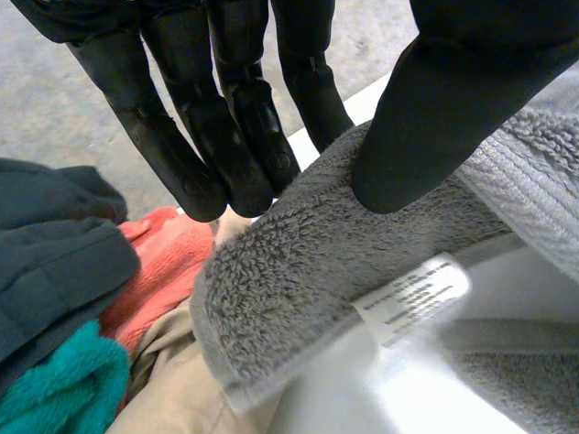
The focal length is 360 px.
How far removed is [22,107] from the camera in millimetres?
500

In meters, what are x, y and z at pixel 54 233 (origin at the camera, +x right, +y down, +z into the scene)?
(-0.163, 0.012, 0.248)

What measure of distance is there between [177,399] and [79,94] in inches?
18.89

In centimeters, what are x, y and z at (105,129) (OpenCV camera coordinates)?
(-28.1, -13.4, 54.8)

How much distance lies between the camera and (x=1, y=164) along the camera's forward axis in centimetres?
33.5

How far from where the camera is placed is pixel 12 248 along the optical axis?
0.220 m

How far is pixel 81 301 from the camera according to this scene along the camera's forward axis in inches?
8.98

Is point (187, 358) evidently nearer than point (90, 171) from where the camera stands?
Yes

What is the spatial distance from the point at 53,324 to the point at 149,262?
7.7 cm

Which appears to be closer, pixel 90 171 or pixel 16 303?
pixel 16 303

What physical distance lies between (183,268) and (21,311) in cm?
11.3

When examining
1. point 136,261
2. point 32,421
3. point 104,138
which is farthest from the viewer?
point 104,138

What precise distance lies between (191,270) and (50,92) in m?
0.396

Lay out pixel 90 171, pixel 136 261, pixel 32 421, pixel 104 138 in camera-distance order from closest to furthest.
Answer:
pixel 32 421
pixel 136 261
pixel 90 171
pixel 104 138

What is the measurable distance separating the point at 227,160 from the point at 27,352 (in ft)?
0.594

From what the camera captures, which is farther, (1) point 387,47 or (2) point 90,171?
(1) point 387,47

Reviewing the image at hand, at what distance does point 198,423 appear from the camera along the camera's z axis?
8.13 inches

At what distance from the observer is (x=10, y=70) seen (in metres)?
0.481

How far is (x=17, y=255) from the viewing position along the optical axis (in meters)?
0.218

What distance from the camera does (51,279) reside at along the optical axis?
22.1cm

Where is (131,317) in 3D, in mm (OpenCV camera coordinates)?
(-121, 77, 273)

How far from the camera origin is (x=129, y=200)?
0.599 meters

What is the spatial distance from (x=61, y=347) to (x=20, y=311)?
0.103 ft
